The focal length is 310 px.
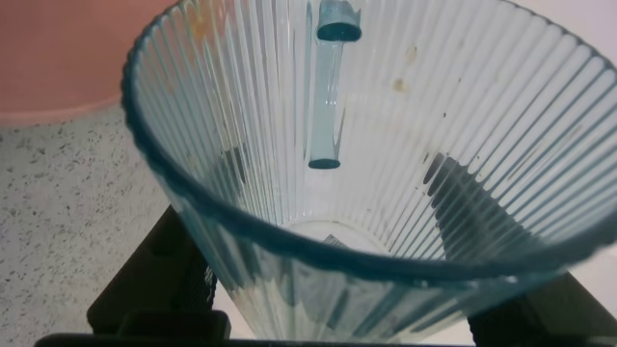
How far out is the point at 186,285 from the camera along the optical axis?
0.07 metres

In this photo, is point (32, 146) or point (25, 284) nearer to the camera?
point (32, 146)

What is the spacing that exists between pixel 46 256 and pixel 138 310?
19.2cm

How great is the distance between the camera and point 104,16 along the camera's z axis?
5.98 inches

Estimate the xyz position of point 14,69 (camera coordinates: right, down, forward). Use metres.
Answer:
(-0.118, -0.043, 0.126)

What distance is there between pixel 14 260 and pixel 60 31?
0.435ft

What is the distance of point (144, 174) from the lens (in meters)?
0.26

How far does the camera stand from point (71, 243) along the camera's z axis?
21.7 centimetres

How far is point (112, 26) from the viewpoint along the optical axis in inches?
6.21

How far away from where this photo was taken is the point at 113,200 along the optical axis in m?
0.24

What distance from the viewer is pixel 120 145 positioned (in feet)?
0.70

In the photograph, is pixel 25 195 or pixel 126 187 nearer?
pixel 25 195

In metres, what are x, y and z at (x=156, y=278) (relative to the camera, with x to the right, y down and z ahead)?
(-0.035, 0.023, 0.072)

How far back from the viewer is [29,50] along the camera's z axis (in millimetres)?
128

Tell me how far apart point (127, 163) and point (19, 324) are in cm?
12.5

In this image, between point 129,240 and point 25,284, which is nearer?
point 25,284

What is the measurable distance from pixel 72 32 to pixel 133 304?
13.9 centimetres
